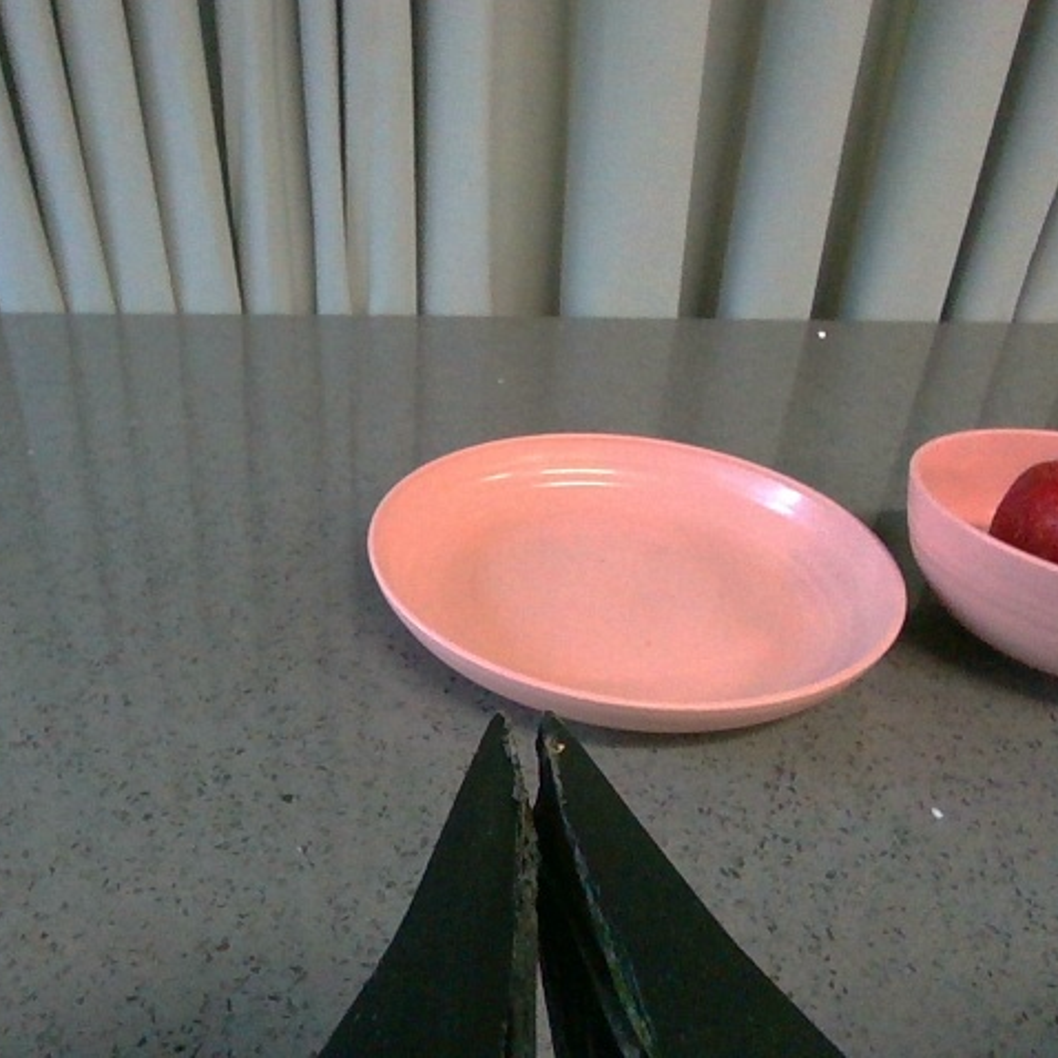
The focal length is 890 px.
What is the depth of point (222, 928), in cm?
21.7
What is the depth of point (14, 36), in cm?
60.1
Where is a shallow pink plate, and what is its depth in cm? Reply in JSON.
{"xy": [616, 581], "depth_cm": 35.0}
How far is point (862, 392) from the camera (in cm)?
56.8
